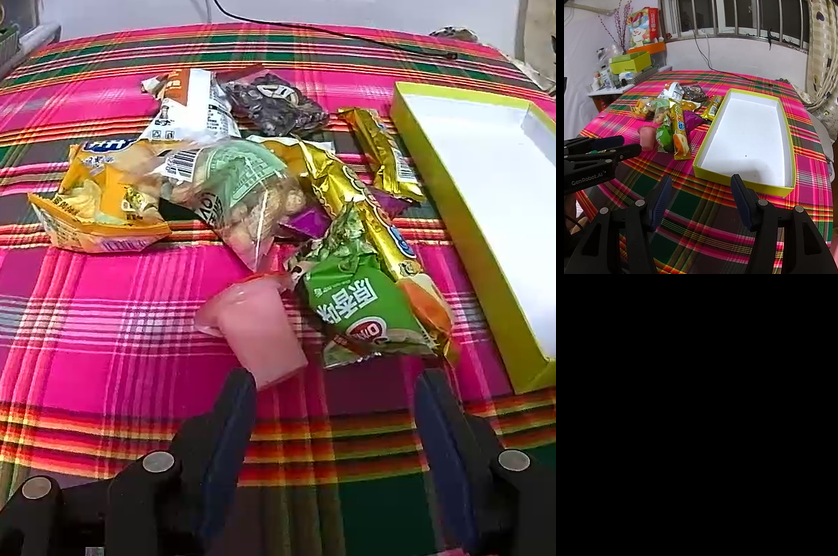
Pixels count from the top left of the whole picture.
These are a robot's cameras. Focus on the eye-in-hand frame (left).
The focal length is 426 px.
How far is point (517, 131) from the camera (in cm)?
38.4
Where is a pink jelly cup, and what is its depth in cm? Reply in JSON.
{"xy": [257, 327], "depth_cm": 17.3}
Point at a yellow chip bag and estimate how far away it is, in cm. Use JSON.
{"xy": [100, 203], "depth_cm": 19.9}
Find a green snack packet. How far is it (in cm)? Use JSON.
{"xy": [361, 313], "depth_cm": 17.2}
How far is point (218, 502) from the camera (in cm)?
7.4
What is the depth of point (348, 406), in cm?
18.3
